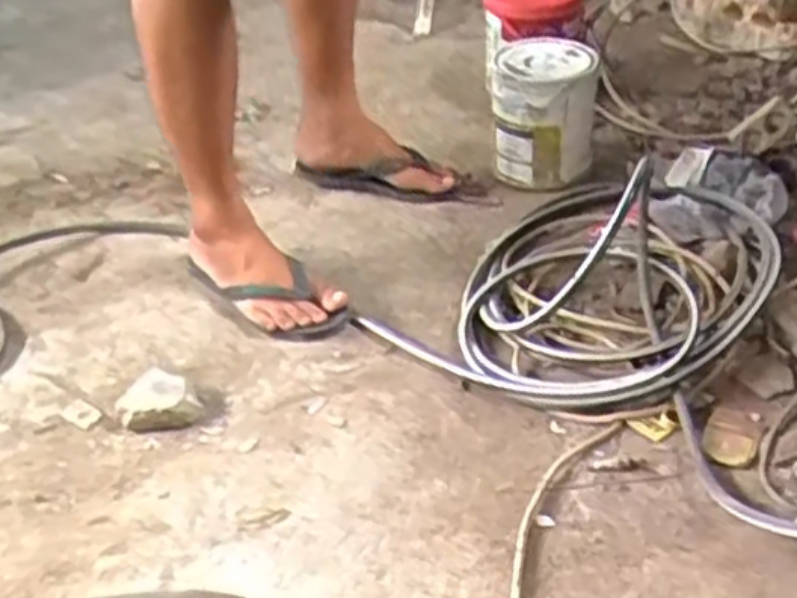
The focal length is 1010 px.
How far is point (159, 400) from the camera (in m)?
1.219
